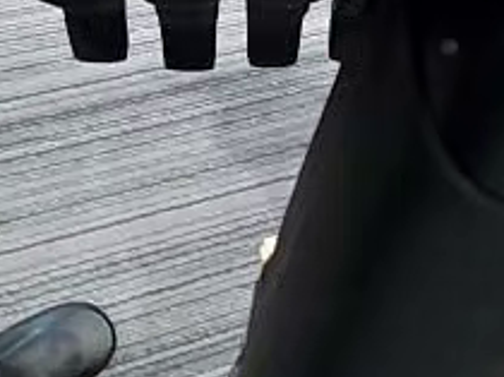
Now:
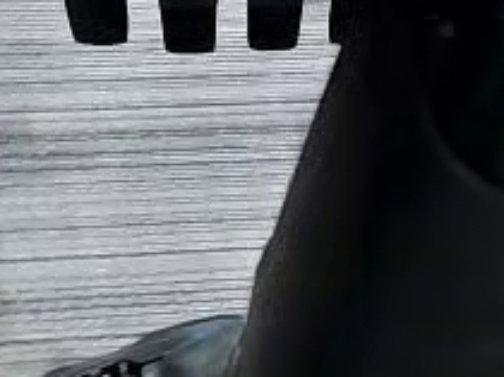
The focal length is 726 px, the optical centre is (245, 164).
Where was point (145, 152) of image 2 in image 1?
out of view
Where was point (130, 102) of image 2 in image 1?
out of view
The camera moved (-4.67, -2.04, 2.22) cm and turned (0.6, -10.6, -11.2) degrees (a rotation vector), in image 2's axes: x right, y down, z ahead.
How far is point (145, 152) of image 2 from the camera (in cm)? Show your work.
Match in image 1: out of view, so can't triangulate
Depth ≈ 58.9 cm
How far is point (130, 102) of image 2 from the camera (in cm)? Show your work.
Match in image 1: out of view, so can't triangulate
Depth ≈ 59.3 cm
